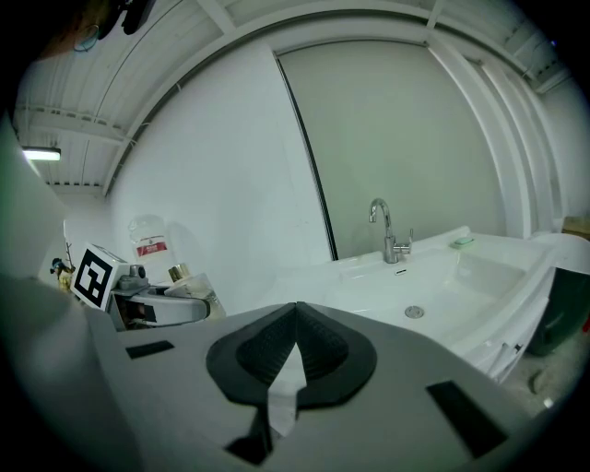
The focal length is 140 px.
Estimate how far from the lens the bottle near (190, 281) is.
0.157 meters.
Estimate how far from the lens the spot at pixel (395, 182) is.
0.651 meters.
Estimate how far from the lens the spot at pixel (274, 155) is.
0.621 meters.
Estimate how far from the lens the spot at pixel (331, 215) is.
0.737 meters.
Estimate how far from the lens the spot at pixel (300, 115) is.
0.725 meters.
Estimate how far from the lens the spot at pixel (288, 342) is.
0.092 meters.
